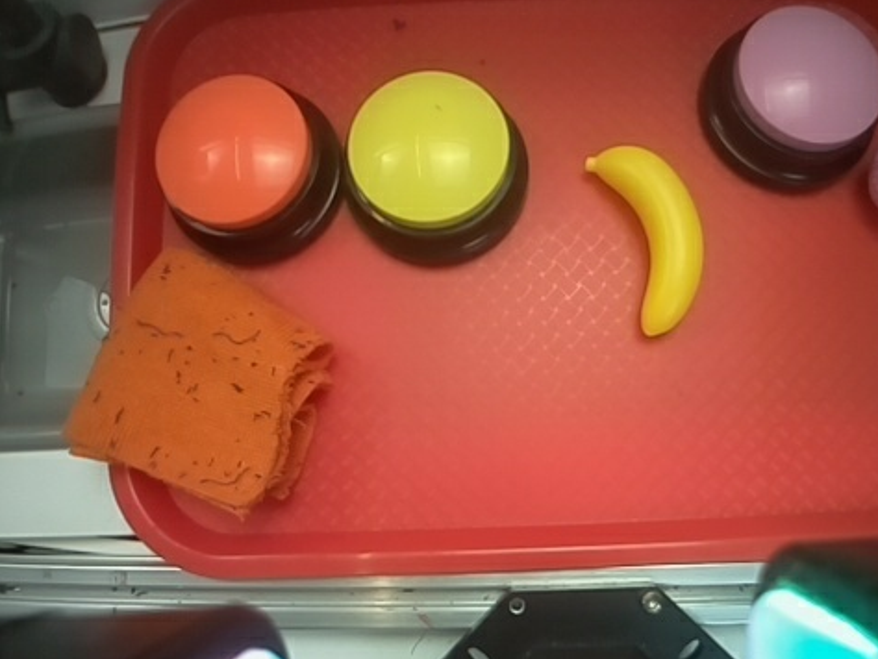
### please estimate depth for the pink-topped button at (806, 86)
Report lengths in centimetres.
The pink-topped button at (806, 86) sits about 26.1 cm away.

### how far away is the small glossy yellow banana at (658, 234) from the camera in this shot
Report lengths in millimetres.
It's roughly 270 mm from the lens.

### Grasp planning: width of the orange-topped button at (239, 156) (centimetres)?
7.1 cm, roughly.

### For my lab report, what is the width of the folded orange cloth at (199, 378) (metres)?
Close to 0.098 m.

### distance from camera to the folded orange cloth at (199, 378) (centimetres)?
Somewhere near 25.6 cm.

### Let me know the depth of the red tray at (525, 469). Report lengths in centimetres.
Roughly 28.5 cm.

